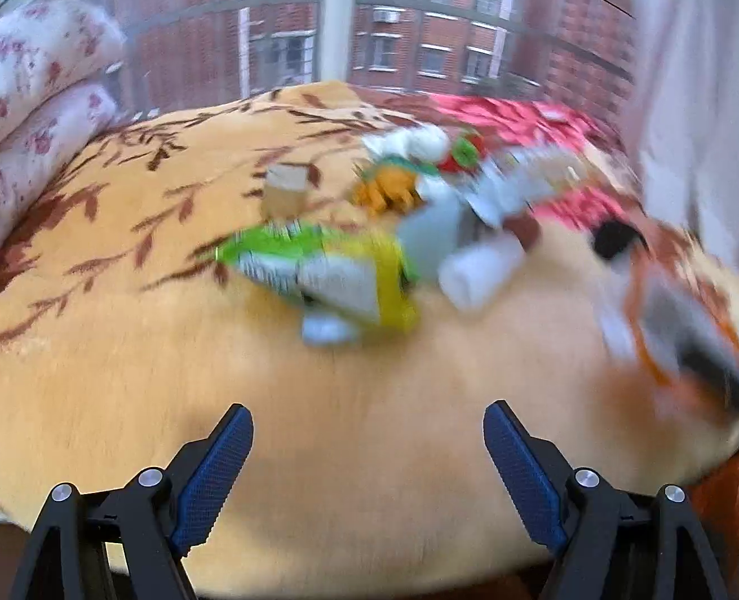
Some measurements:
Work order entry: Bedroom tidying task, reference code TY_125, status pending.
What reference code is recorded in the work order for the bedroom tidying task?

The recorded reference code is TY_125.

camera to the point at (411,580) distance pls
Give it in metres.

0.113

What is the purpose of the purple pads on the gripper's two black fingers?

The pads are blue, not purple.

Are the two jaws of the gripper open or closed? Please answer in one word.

Open.

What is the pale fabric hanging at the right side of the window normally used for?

Covering a window and blocking light.

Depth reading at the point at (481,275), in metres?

0.208

